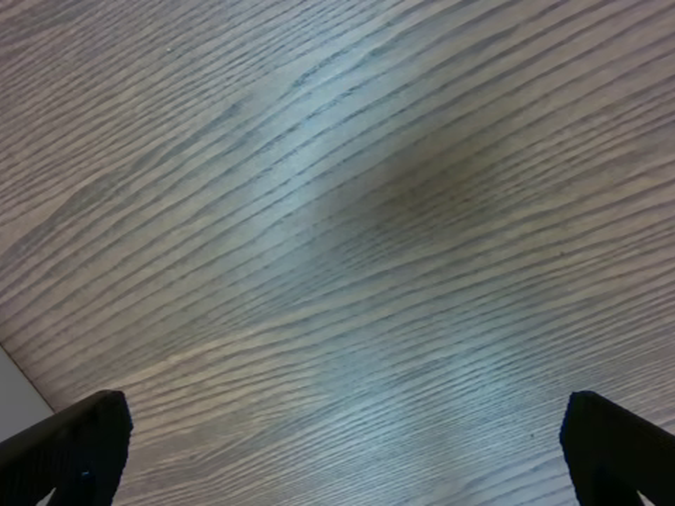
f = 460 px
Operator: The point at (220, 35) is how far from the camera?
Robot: 0.243 m
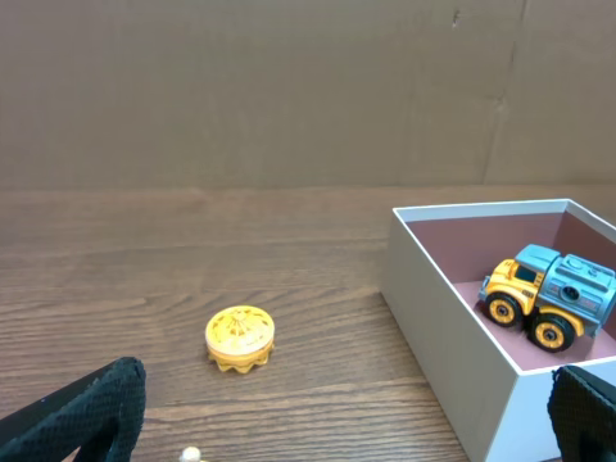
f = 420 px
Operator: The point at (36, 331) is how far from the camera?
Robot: 0.354 m
